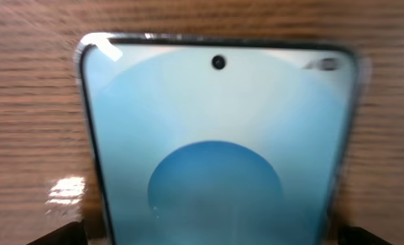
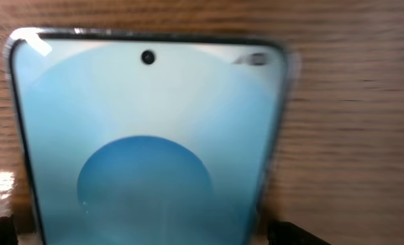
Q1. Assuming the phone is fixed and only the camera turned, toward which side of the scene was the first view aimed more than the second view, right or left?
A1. Left

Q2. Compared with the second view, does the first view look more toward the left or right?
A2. Left

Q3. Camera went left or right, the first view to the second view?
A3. Right

